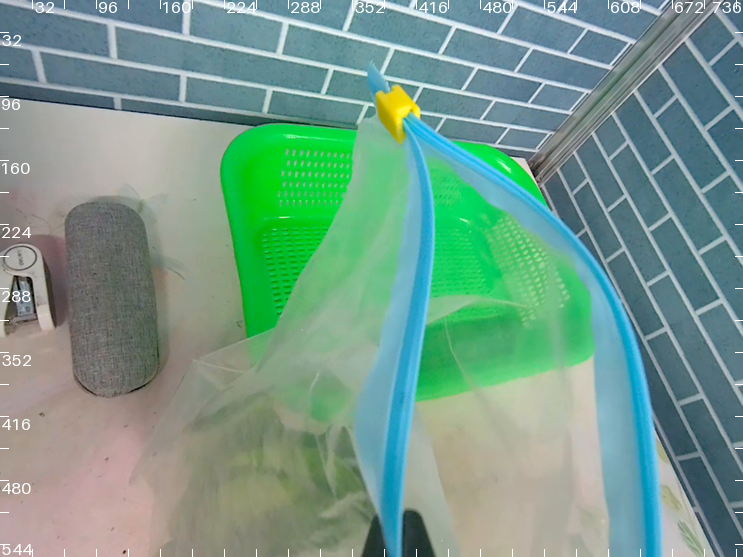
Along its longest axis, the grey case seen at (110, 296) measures 16 cm.
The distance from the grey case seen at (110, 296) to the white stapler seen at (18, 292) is 6 cm.
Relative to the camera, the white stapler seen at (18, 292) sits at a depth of 34 cm.
